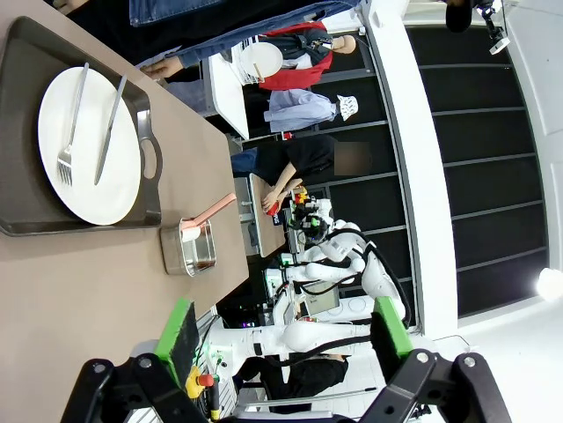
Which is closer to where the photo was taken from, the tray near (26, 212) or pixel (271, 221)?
tray near (26, 212)
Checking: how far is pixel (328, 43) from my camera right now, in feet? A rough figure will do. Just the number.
7
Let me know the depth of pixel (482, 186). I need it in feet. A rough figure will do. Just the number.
14
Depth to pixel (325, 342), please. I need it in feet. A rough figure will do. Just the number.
3
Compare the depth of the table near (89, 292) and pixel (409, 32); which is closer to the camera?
table near (89, 292)
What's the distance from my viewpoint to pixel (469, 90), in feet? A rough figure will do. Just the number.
14
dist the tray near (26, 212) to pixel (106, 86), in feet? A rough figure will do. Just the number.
1
